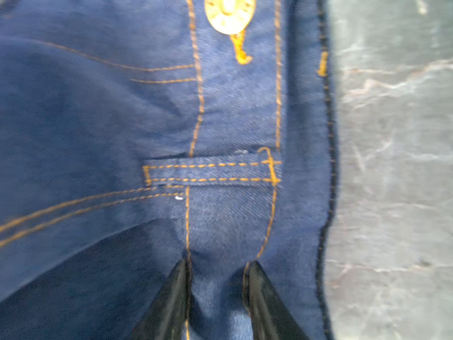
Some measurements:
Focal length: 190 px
Q1. Distance the end effector must still advance to draw even with the brass button seen at column 228, row 14? Measure in cm. Round it.
A1. about 4 centimetres

Q2. Follow the gripper's pointing line: does it get within 4.6 centimetres of the brass button seen at column 228, row 14?
A2. no

